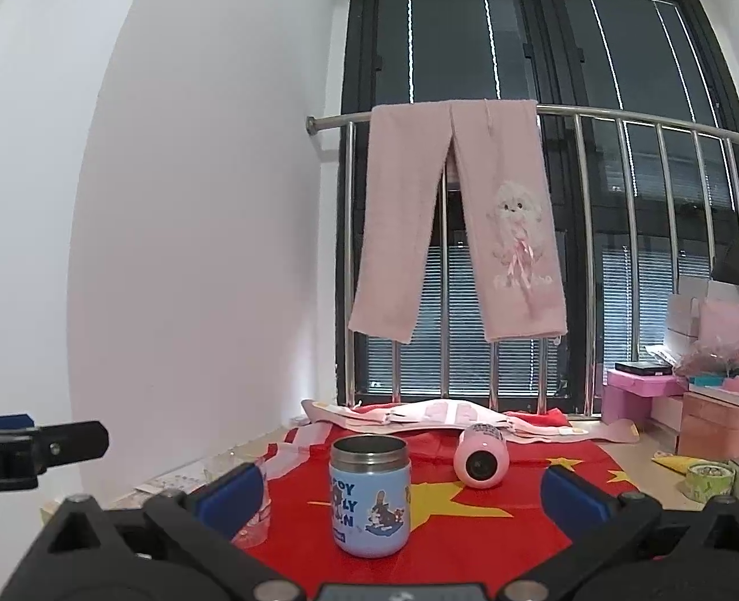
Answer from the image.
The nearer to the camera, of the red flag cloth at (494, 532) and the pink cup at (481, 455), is the red flag cloth.
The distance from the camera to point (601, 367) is 106cm.
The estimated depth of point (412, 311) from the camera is 105cm.
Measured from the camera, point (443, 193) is 112cm away.
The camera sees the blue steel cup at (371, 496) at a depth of 36cm.
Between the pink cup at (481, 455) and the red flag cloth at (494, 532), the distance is 15cm.
